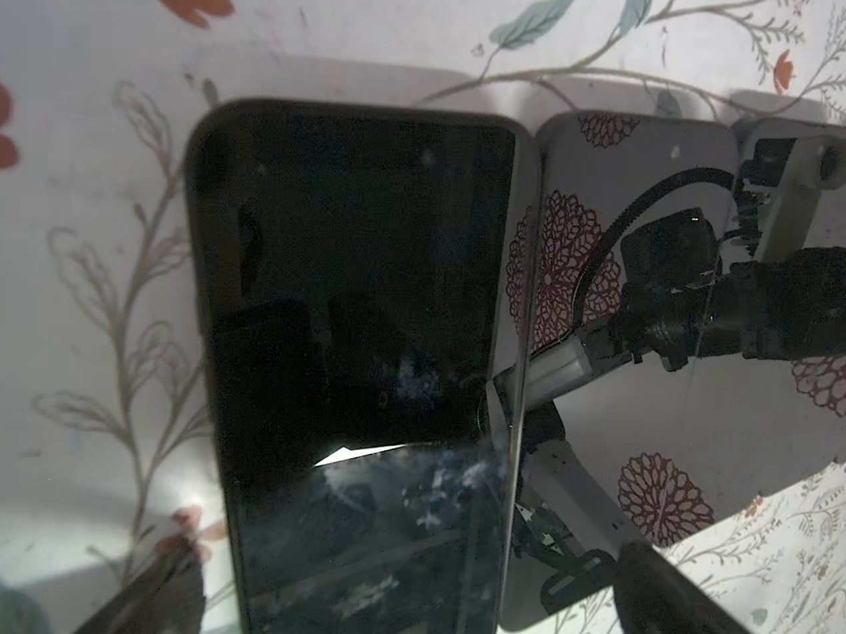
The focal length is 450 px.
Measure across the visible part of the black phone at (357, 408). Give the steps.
Actual span ≈ 7.2 cm
Edge pixels: (211, 408), (517, 408)
Span in pixels = 517 - 211 = 306 px
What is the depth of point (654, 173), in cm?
11.6
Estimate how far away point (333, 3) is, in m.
0.08
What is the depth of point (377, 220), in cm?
8.8
